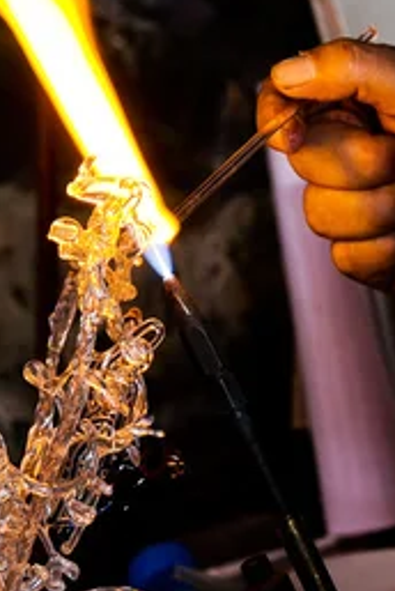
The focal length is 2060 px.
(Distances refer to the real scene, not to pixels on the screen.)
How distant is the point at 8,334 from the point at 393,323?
1014 millimetres

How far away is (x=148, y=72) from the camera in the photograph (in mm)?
3007

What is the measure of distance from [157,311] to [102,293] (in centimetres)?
163

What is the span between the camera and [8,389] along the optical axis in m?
2.85

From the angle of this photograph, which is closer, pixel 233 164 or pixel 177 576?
pixel 233 164

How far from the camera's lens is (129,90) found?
298 cm

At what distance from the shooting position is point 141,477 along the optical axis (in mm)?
1359

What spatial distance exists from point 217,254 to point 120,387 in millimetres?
1719

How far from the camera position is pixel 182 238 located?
9.86 ft

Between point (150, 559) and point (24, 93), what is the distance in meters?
1.32

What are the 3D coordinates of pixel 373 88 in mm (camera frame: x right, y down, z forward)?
(125, -147, 1461)

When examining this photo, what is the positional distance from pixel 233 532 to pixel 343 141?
0.79 metres

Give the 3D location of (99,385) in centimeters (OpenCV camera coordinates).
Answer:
(-6, 5, 127)

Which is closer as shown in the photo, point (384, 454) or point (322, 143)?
point (322, 143)

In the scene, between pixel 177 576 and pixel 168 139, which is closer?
pixel 177 576

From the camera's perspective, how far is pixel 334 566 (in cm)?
198

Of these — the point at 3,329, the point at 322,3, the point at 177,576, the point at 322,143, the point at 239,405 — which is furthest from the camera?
the point at 3,329

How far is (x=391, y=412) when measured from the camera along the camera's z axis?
223 cm

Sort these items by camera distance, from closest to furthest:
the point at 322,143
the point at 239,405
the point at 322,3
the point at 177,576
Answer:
the point at 239,405 < the point at 322,143 < the point at 177,576 < the point at 322,3

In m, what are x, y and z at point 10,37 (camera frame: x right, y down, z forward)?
(-0.27, -0.37, 2.96)

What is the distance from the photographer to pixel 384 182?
1528 millimetres

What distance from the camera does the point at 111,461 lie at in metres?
1.34

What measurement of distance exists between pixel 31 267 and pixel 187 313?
1871 millimetres
